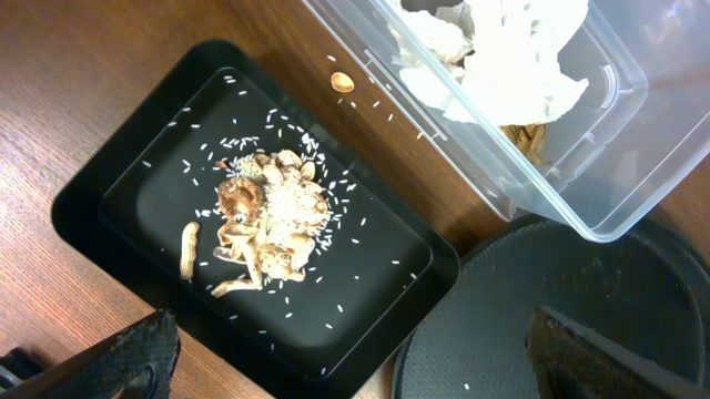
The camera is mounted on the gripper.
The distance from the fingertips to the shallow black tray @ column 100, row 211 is 28.9cm.
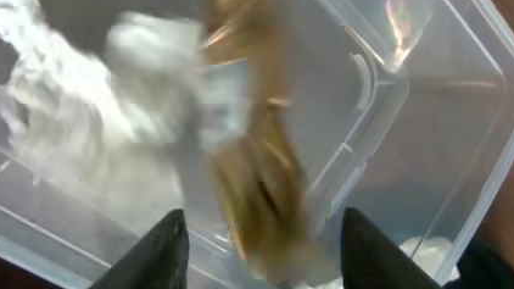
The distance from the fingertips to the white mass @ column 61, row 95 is 15.6cm.
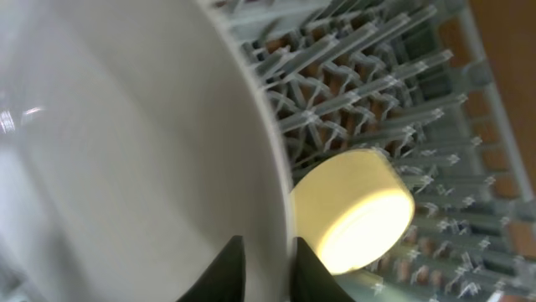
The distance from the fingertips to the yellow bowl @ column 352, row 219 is 13.1cm.
